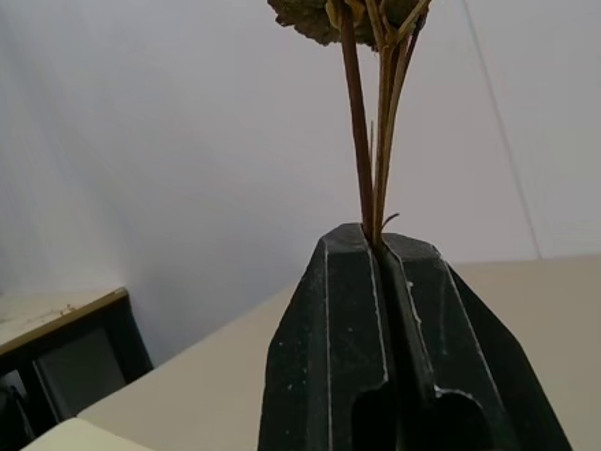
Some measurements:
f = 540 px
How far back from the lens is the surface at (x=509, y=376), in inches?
2.4 in
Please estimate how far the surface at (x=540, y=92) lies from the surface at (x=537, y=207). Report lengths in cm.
13.2 cm
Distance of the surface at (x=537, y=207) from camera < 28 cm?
no
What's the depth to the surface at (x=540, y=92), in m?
0.559 m
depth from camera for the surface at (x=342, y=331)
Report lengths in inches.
2.6 in
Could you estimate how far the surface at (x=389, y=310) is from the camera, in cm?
7.4 cm
